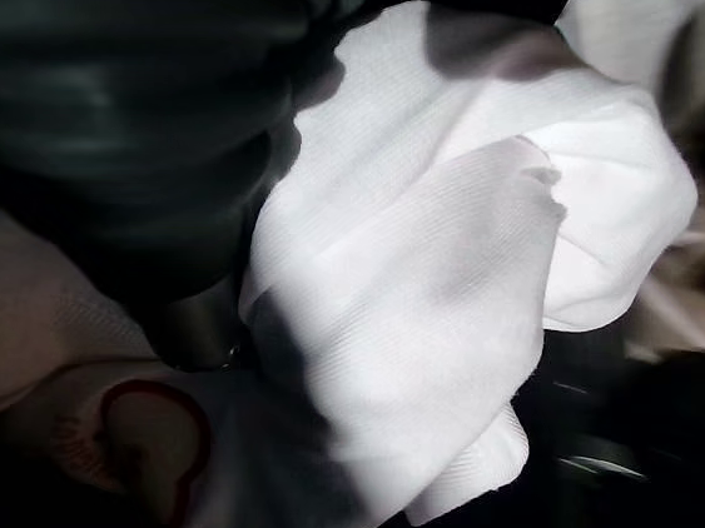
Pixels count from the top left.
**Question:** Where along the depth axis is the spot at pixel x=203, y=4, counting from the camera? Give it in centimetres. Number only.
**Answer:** 5.6

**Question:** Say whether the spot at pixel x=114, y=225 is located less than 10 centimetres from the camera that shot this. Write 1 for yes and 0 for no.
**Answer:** 1

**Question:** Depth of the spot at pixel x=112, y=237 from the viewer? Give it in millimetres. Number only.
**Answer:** 73

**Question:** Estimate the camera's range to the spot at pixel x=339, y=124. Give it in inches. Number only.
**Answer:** 2.9

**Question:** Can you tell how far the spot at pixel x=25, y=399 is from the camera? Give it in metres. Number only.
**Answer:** 0.103

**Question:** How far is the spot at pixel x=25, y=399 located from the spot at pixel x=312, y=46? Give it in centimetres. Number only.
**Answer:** 11.4

